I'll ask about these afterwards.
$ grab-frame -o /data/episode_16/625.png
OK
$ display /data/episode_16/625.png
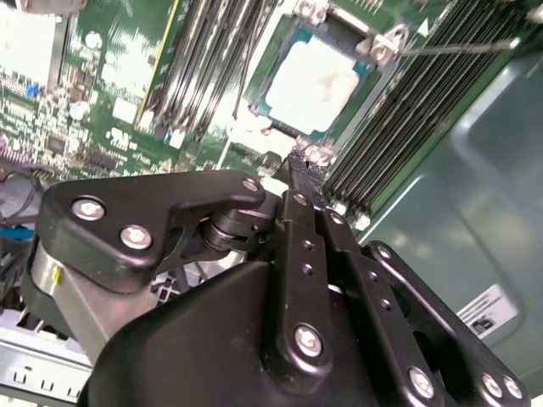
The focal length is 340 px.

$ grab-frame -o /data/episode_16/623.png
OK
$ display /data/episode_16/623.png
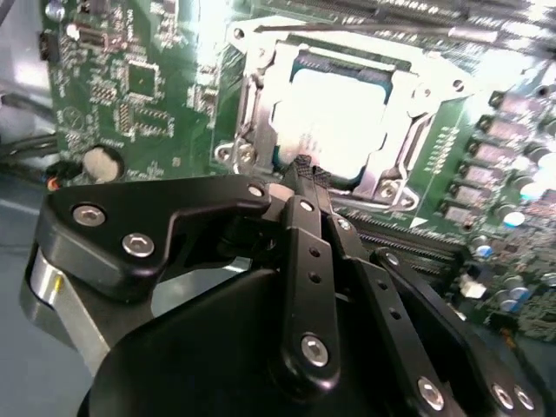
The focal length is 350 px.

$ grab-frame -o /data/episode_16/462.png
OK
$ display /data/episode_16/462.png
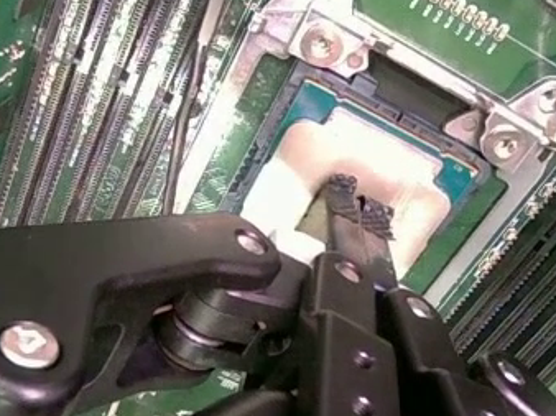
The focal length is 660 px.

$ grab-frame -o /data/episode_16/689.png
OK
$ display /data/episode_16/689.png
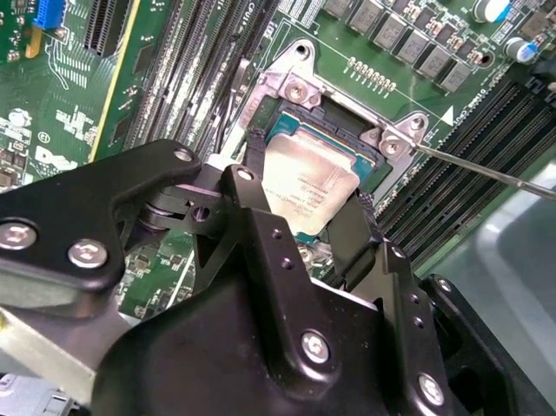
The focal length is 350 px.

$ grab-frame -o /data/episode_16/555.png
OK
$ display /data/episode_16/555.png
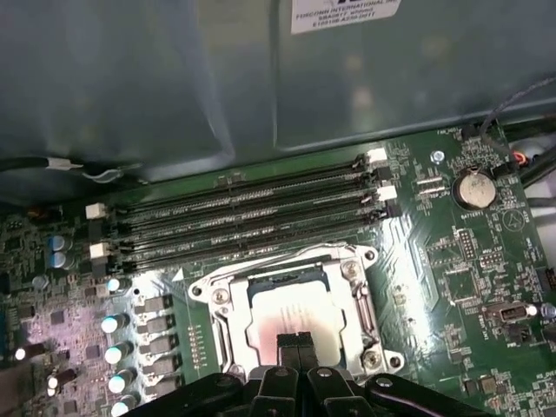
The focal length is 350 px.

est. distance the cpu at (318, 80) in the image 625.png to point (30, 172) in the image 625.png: 20.0 centimeters
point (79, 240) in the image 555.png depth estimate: 18.7 centimeters
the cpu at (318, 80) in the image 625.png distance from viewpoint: 19.0 centimeters
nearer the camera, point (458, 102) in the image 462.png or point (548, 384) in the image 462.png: point (458, 102) in the image 462.png
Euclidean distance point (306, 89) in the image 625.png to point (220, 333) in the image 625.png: 16.0 centimeters
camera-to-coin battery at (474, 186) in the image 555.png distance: 18.8 centimeters
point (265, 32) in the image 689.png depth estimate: 12.6 centimeters
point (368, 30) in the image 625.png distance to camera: 17.9 centimeters
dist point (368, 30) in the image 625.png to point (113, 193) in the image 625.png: 16.2 centimeters
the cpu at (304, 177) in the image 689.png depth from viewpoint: 14.5 centimeters
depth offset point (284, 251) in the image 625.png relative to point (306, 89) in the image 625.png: -10.6 centimeters
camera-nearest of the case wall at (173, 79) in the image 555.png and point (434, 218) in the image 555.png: the case wall at (173, 79) in the image 555.png
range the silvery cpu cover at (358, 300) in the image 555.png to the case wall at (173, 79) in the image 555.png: 13.4 centimeters
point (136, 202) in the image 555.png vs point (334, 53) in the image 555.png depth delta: 7.9 centimeters
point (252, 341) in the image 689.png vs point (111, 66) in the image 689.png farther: point (111, 66) in the image 689.png
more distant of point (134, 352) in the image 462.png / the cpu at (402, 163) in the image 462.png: the cpu at (402, 163) in the image 462.png
